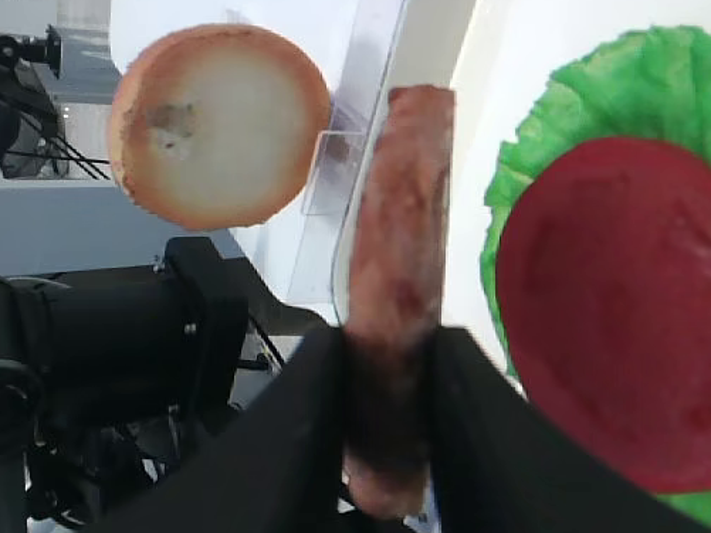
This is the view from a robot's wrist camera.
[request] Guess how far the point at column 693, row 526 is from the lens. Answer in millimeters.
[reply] 62 mm
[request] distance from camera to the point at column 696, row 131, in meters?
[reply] 0.154 m
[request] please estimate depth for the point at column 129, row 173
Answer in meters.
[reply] 0.282 m
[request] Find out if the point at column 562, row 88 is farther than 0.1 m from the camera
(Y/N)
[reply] Y
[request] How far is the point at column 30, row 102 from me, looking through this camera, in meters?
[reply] 1.104 m
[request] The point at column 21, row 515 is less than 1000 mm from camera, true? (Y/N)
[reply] Y
